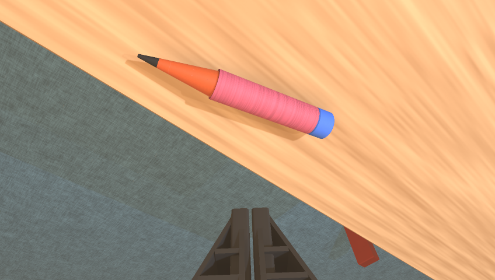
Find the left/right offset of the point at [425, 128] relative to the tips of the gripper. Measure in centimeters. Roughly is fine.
right 13 cm
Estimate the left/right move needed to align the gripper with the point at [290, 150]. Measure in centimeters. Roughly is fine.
right 3 cm
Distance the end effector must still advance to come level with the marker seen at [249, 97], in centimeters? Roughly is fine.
roughly 8 cm
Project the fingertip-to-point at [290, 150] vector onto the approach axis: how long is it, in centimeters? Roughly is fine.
roughly 9 cm
